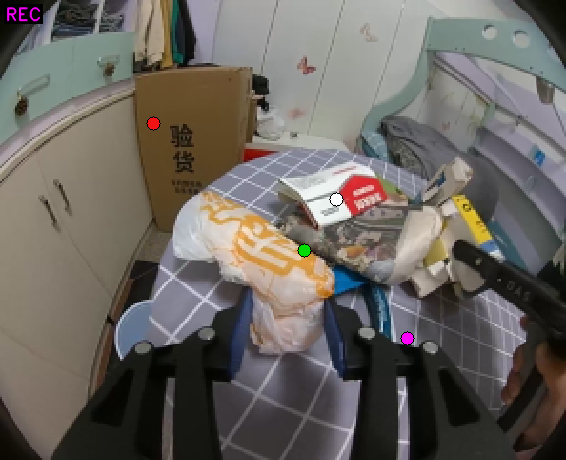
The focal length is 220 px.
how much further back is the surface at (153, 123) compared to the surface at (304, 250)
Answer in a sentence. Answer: The depth offset of the surface at (153, 123) relative to the surface at (304, 250) is 54.3 cm.
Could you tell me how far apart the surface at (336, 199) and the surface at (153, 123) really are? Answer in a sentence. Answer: The real-world distance between the surface at (336, 199) and the surface at (153, 123) is approximately 85.7 cm.
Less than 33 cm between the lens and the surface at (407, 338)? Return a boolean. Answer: True
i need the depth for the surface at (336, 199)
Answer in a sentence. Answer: The depth of the surface at (336, 199) is 19.6 cm.
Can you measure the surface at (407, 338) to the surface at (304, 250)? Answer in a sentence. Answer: Measured point to point, the surface at (407, 338) and the surface at (304, 250) are 12.1 cm apart.
